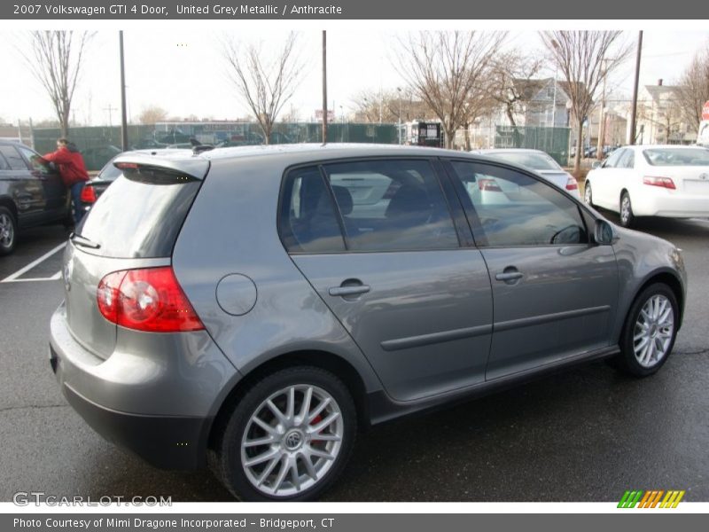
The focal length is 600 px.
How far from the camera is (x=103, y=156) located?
28609 mm

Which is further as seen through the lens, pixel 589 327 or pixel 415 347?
pixel 589 327

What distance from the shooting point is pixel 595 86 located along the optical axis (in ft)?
65.5

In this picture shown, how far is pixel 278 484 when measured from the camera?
8.87ft

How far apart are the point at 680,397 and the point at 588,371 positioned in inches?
25.1

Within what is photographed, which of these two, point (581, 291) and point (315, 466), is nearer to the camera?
point (315, 466)

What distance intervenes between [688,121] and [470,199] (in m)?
50.8

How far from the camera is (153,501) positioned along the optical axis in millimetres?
2793

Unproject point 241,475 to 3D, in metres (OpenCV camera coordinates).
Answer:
(-0.49, 0.91, 2.59)

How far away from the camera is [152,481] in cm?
294

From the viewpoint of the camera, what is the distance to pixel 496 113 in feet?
153

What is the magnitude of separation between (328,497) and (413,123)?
25.8 metres

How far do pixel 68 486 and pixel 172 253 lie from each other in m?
1.37

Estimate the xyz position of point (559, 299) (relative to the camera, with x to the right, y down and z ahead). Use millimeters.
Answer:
(1207, 196, 3510)

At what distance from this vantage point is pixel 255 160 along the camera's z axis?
280cm

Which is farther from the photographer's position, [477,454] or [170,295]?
[477,454]

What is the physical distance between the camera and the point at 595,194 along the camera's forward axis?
12.7m

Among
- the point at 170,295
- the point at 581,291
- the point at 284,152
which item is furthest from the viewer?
the point at 581,291

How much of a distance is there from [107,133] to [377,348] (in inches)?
1160

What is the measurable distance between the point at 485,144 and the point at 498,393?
31.5 metres

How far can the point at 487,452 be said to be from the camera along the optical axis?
323 cm

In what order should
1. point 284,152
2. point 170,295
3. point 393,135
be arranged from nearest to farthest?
1. point 170,295
2. point 284,152
3. point 393,135

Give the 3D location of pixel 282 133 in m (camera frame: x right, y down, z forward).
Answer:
(-3.57, -6.55, 29.50)
